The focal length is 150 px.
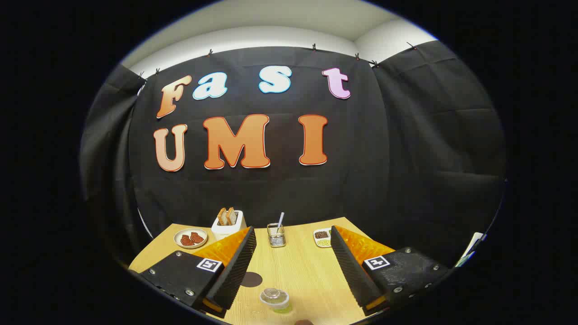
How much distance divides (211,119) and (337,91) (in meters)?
0.736

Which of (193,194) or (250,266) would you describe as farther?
(193,194)

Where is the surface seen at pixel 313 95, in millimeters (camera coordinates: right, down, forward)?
(111, -466, 721)

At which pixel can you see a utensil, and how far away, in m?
(276,234), 0.579 m

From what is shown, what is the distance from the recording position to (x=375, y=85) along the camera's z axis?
0.747 metres

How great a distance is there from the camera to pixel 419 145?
0.594 meters

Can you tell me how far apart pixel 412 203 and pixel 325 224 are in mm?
535

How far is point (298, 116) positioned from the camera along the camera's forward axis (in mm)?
717

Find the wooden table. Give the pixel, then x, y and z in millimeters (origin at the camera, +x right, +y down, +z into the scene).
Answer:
[307, 275], at (47, 405, 365)

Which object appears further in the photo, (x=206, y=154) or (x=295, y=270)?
(x=206, y=154)

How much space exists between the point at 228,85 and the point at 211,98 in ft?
0.428

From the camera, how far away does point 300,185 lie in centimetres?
74.7

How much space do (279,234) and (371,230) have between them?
0.628 m

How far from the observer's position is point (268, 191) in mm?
733

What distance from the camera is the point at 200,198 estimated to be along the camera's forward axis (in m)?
0.704

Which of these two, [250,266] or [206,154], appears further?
[206,154]

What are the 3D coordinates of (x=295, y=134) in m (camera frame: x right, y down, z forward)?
(0.010, -0.193, 0.721)

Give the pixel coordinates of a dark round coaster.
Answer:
(251,279)

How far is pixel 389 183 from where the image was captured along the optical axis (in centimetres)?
77.2

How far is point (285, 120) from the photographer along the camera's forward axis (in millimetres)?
710
